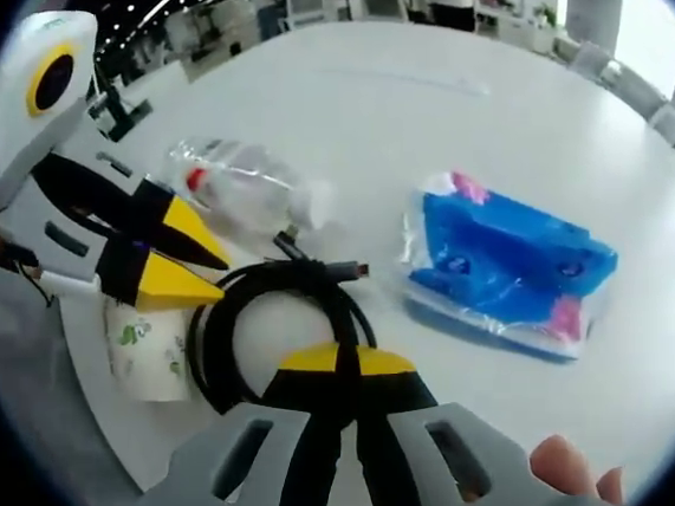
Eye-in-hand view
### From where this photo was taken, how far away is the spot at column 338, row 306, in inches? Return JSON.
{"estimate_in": 5.5}

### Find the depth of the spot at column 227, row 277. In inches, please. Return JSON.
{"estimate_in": 6.2}

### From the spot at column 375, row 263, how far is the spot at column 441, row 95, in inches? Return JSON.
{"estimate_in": 10.1}

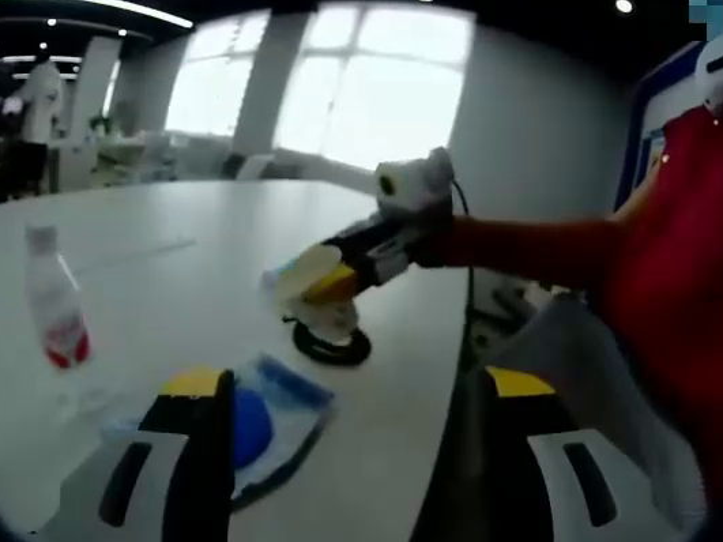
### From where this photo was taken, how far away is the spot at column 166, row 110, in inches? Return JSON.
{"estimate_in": 125.8}

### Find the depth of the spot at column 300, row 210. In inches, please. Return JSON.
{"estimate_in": 42.1}

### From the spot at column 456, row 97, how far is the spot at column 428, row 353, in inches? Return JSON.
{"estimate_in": 93.5}

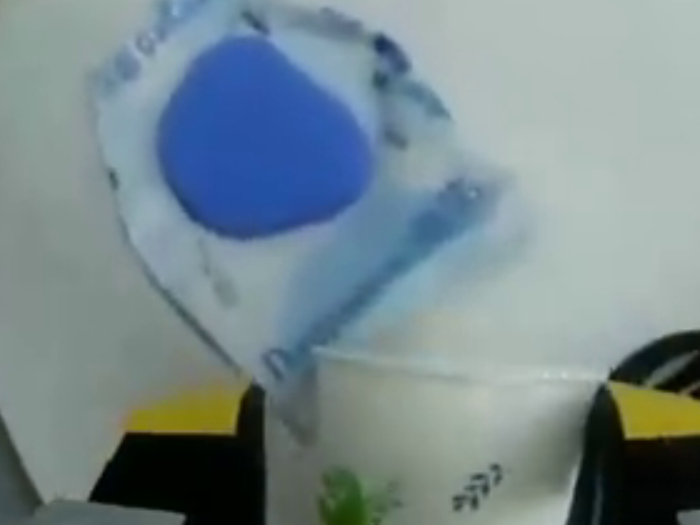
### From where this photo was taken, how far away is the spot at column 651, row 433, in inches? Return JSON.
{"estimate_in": 3.3}

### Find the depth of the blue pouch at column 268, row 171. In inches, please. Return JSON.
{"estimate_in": 7.7}

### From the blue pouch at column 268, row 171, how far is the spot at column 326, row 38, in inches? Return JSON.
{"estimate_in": 2.9}

